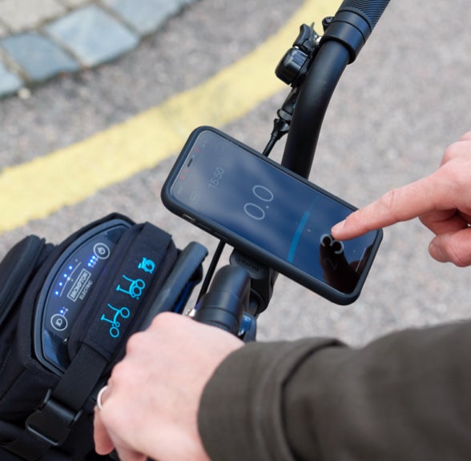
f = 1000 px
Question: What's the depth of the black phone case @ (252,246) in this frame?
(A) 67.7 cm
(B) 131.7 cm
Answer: A

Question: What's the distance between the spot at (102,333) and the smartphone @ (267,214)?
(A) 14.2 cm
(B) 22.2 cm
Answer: A

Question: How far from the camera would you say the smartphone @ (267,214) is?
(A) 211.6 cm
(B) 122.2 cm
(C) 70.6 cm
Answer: C

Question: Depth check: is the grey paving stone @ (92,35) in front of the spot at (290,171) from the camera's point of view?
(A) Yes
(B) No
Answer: B

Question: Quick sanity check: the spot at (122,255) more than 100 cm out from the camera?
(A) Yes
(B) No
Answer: B

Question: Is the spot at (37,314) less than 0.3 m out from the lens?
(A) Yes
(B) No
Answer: B

